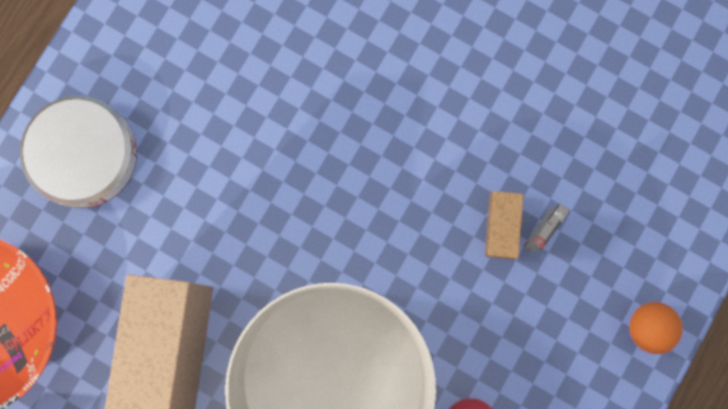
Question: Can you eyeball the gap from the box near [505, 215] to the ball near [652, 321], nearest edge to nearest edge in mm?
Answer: 97mm

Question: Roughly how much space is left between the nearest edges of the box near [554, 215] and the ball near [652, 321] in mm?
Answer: 88mm

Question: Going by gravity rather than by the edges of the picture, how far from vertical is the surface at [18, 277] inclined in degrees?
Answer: 45 degrees

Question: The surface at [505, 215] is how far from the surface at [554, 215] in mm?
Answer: 48mm

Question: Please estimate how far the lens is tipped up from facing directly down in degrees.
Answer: 5 degrees

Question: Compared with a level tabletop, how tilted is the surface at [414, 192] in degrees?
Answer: 0 degrees

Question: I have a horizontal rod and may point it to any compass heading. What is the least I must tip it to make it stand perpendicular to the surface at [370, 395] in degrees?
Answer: 90 degrees

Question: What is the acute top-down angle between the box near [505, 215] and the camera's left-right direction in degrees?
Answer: 84 degrees

